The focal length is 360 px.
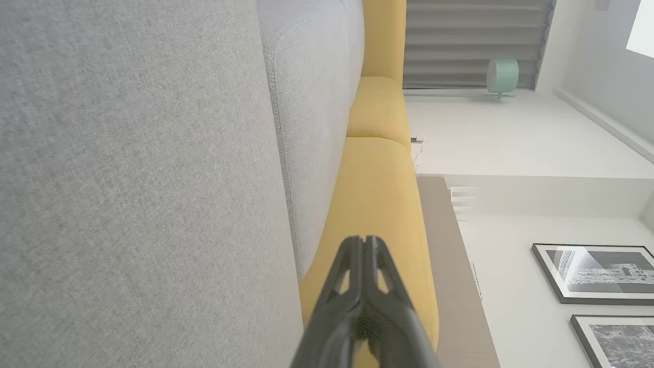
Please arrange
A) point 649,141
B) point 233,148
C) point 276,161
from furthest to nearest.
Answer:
1. point 649,141
2. point 276,161
3. point 233,148

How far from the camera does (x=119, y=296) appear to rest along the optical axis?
7.29 inches

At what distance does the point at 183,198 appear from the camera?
0.238 meters

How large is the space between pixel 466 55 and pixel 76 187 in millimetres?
3857

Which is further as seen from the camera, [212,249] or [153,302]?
[212,249]

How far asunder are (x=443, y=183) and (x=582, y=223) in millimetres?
903

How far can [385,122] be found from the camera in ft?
6.154

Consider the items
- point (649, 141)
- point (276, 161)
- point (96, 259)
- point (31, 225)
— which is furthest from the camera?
point (649, 141)

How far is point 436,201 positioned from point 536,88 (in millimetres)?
2485

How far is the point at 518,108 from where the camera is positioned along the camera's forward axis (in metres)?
3.047

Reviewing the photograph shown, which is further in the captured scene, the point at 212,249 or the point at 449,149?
the point at 449,149

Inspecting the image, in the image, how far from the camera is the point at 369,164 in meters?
1.490

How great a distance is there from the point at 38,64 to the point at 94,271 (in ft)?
0.293

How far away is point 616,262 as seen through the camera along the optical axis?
1652mm

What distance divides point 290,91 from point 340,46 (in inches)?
24.35

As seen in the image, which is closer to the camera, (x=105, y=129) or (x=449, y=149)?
(x=105, y=129)

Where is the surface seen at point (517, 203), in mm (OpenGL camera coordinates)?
(1146, -112, -2071)

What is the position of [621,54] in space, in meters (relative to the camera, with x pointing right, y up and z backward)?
(2.286, 1.018, -2.648)

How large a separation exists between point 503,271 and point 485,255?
0.458 ft

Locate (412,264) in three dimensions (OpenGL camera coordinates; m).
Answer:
(0.237, -0.223, -0.971)

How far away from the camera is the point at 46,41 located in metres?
0.150

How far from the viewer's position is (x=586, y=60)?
309.5 cm

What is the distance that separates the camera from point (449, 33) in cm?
344.0
